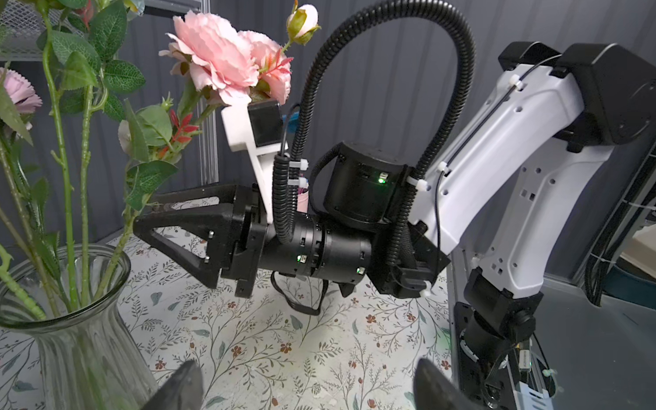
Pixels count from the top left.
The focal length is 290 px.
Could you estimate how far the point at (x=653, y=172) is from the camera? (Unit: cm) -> About 59.5 cm from the camera.
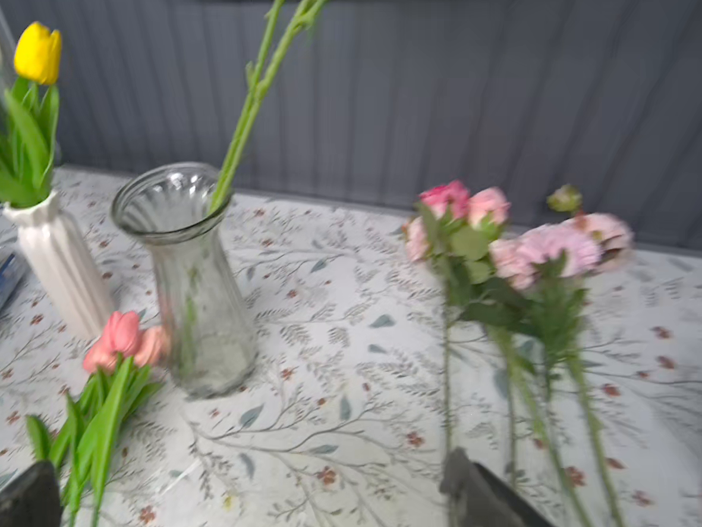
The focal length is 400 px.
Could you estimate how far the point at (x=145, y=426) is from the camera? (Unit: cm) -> About 37.8 cm from the camera.
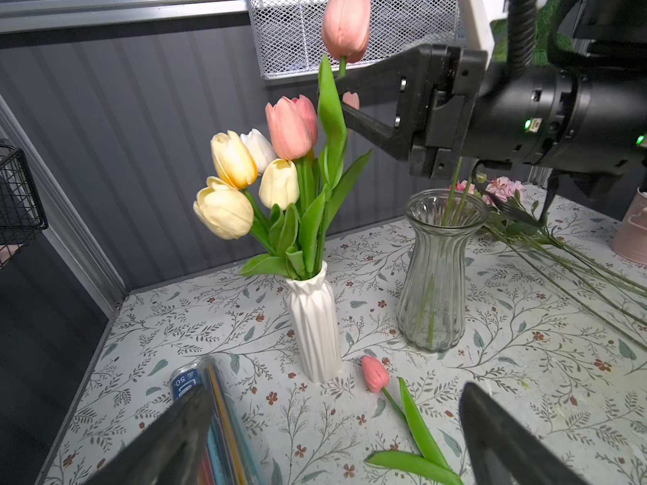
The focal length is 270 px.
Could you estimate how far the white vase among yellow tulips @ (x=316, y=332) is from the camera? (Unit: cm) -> About 33.8 cm from the camera.
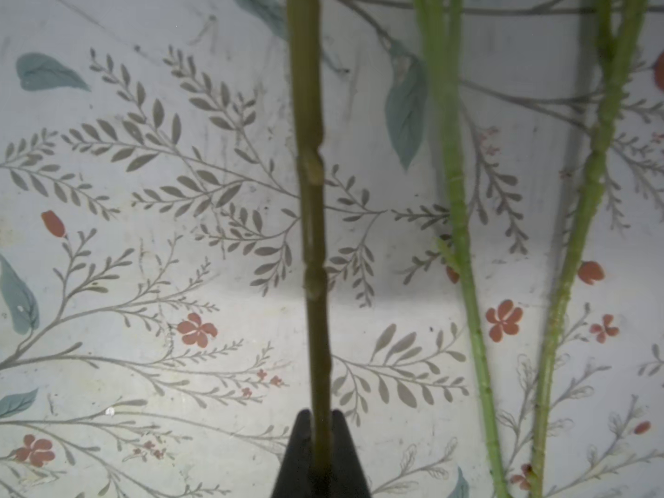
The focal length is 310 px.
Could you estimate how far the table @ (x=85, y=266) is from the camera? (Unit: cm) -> About 11.6 cm from the camera.
